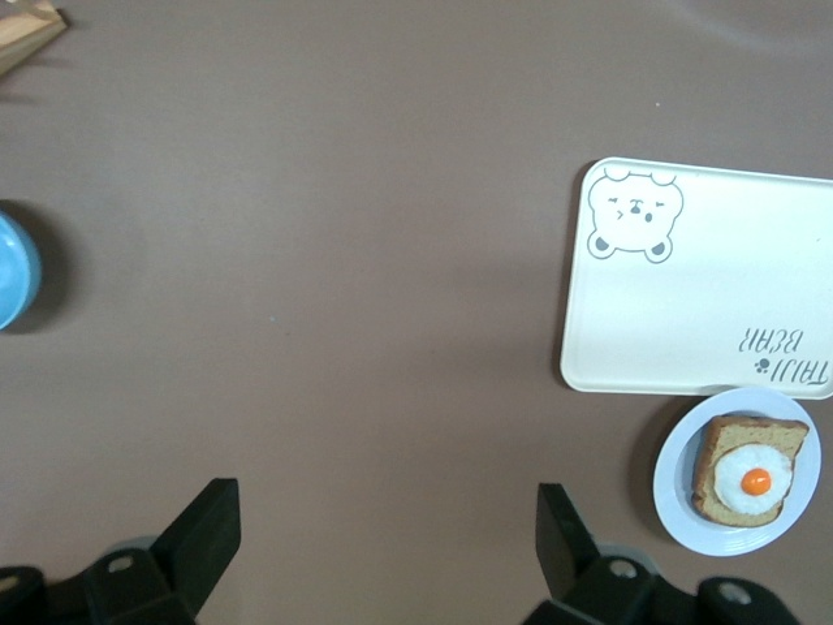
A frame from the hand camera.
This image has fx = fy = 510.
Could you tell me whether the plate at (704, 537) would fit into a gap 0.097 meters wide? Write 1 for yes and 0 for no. 0
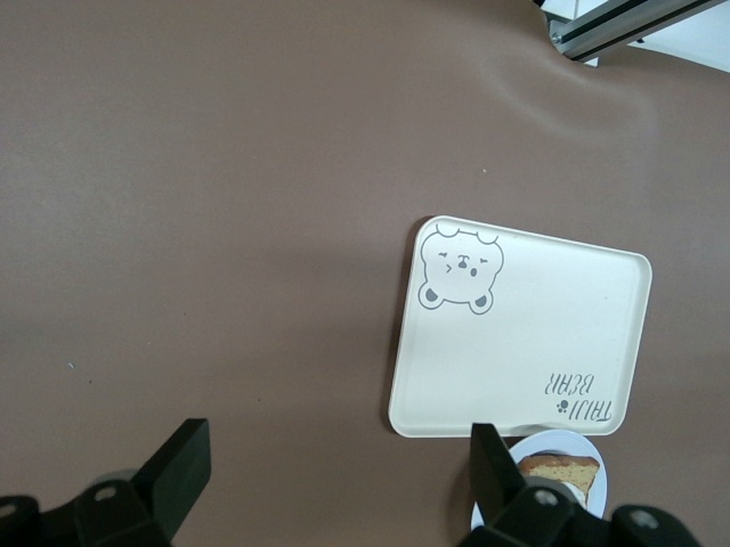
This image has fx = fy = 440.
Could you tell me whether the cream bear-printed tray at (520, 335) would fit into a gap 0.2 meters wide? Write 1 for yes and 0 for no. 0
